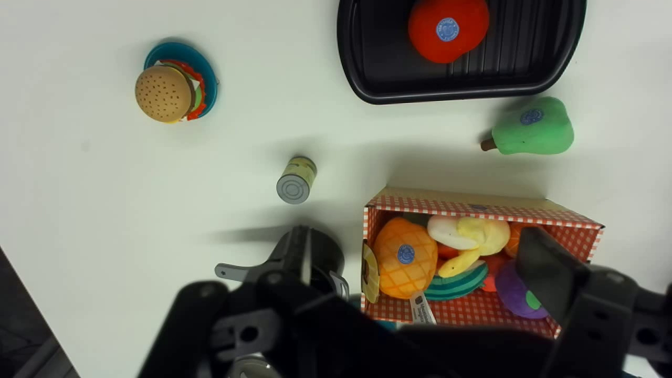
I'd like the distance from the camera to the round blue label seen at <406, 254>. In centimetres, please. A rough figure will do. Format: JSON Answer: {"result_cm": 45}
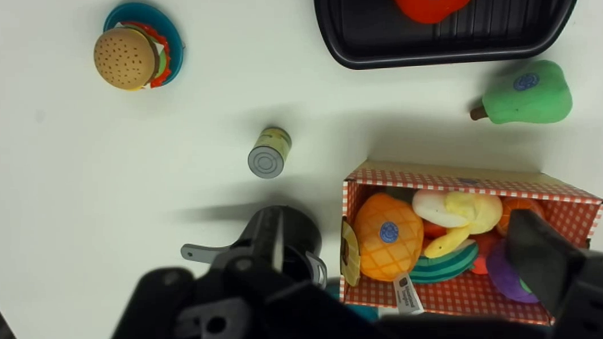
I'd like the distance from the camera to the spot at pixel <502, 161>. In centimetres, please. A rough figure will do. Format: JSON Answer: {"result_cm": 52}
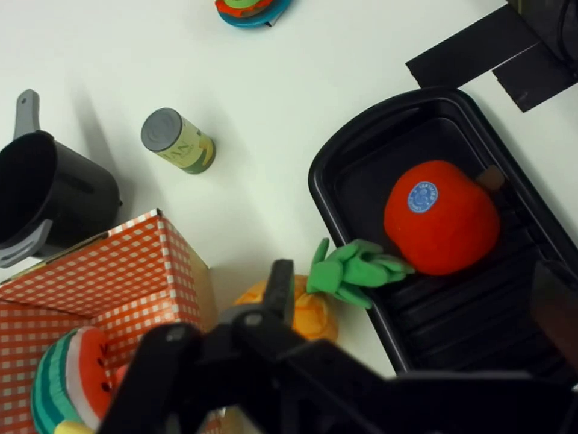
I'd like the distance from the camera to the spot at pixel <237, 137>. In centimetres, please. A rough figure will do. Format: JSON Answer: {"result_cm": 45}
